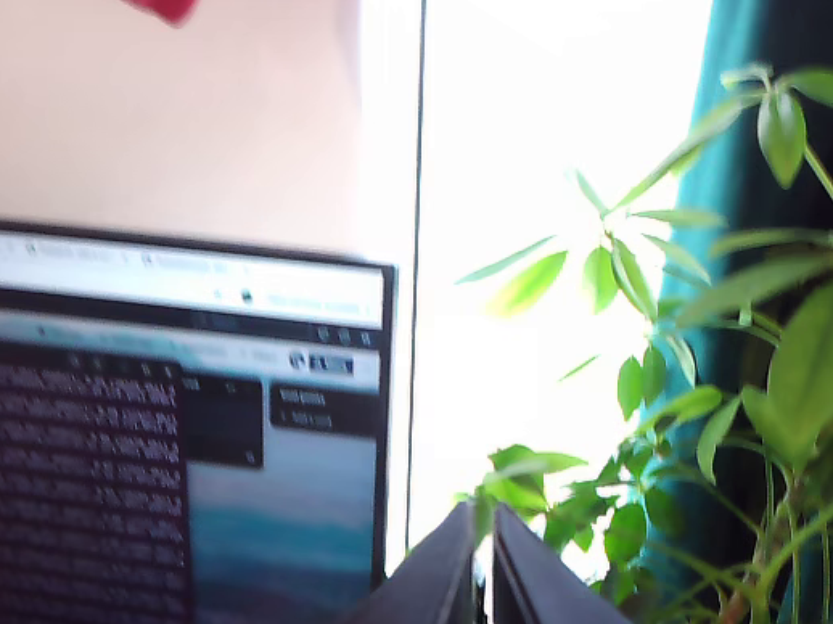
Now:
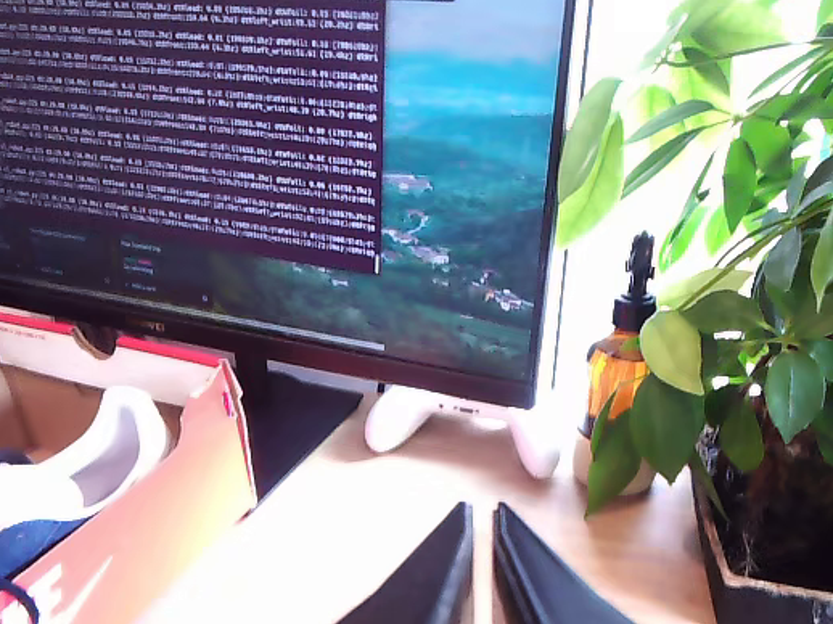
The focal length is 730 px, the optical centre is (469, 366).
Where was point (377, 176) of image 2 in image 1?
[187, 610]
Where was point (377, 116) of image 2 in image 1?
[184, 560]
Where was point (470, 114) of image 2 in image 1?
[285, 566]
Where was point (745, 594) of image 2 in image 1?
out of view
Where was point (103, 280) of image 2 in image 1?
out of view
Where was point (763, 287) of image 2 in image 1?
out of view
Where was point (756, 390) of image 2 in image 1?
out of view
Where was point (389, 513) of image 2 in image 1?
out of view
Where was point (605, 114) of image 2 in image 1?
hidden
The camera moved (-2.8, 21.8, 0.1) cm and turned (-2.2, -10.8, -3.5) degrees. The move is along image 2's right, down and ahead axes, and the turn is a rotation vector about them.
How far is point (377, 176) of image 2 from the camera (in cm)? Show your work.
Match in image 1: (187, 610)
Lens distortion: small
Without the rotation = (187, 610) rotated by (2.2, 10.8, 3.5) degrees = (326, 555)
Parallax in y = 555 - 176 = 379 px
Pixels from centre = 555 - 366 = 189 px
Depth = (focal length * move down - pixels from centre * move ahead) / parallax = (730 * 21.8 - 189 * 0.1) / 379 = (15914 - 18.9) / 379 = 15895.1 / 379 = 41.9 cm
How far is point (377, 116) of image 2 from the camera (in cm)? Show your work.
Match in image 1: (184, 560)
Lens distortion: small
Without the rotation = (184, 560) rotated by (2.2, 10.8, 3.5) degrees = (325, 508)
Parallax in y = 508 - 116 = 392 px
Pixels from centre = 508 - 366 = 142 px
Depth = (focal length * move down - pixels from centre * move ahead) / parallax = (730 * 21.8 - 142 * 0.1) / 392 = (15914 - 14.2) / 392 = 15899.8 / 392 = 40.6 cm
